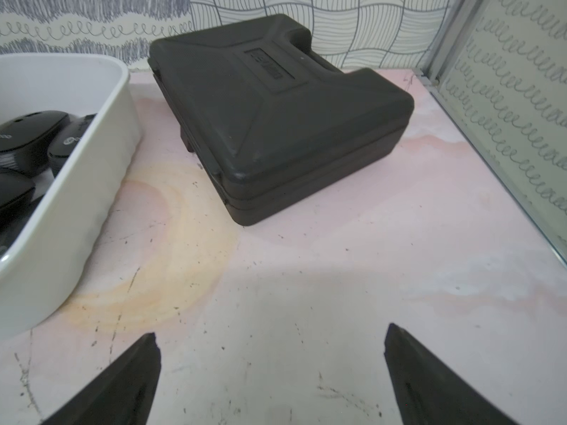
<question>What's farther from the viewpoint: the white box @ column 56, row 235 or the shut black case @ column 277, row 121?</question>
<answer>shut black case</answer>
<question>How far is pixel column 65, row 23 from me, looking through this camera? Report lengths in millimeters.</question>
<answer>313</answer>
<question>Checking: how far is pixel column 334, row 342 from my camera right now? Report lengths in millimeters.</question>
<answer>162</answer>
